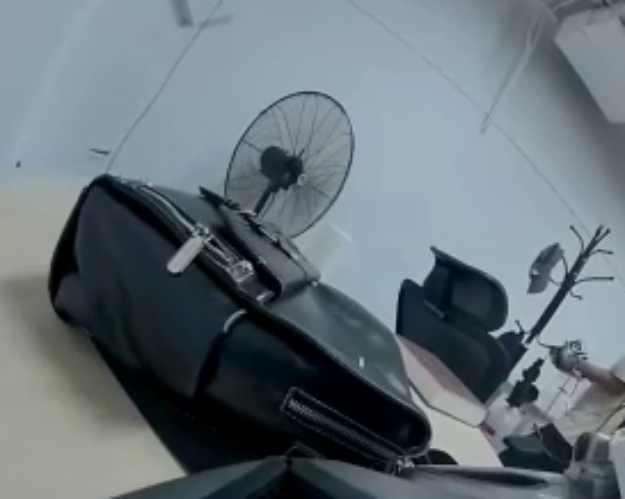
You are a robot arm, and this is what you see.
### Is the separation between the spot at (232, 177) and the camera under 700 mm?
No

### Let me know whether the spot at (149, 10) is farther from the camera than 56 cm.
Yes

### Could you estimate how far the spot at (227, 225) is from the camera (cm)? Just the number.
23

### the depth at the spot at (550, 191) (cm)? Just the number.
233

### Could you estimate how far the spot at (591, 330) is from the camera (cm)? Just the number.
230

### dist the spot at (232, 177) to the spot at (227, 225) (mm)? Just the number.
1401

